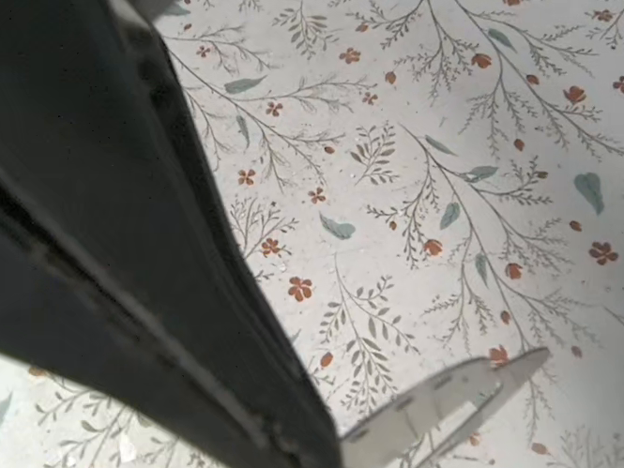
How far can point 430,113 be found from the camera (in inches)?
19.07

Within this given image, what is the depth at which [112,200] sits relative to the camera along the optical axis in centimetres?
7.2

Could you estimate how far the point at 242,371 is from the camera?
8.5 cm

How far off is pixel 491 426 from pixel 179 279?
0.339 m

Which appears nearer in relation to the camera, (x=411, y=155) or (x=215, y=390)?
(x=215, y=390)

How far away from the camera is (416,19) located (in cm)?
53.1

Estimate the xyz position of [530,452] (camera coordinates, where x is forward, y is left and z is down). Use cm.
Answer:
(37.2, -12.3, 11.4)

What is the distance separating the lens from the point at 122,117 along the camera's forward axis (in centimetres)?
7.0

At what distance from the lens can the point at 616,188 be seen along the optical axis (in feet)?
1.461

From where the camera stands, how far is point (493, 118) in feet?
1.571

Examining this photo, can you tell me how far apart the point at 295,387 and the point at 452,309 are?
33.5 centimetres

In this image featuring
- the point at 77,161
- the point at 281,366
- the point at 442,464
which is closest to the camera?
the point at 77,161

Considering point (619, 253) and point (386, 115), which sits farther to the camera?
point (386, 115)

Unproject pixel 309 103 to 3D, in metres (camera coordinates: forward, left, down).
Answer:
(0.494, 0.003, -0.098)

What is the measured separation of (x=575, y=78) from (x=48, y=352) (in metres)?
0.496

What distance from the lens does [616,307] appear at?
1.337 ft

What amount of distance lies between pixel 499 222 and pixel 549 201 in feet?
0.129

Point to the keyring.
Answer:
(444, 413)
